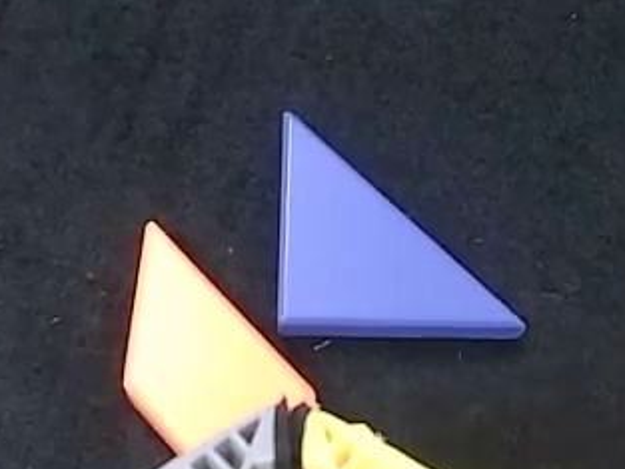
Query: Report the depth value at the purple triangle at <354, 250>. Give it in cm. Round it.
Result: 19cm.
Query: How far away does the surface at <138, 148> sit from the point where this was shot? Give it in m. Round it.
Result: Somewhere near 0.20m.
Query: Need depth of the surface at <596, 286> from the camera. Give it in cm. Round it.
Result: Roughly 19cm.
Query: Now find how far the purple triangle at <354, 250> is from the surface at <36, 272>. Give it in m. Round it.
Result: Roughly 0.07m in a straight line.
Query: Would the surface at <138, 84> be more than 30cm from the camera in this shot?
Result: No
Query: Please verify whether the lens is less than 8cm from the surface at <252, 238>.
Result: No
